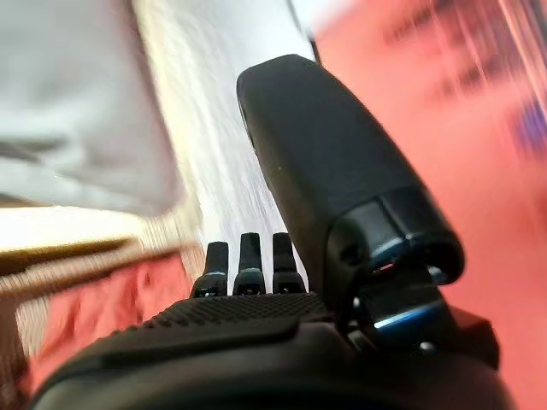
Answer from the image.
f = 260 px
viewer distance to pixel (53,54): 324 millimetres
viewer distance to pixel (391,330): 52 millimetres
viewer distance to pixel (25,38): 296 millimetres
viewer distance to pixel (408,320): 52 millimetres
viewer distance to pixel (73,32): 333 millimetres
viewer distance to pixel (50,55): 322 millimetres
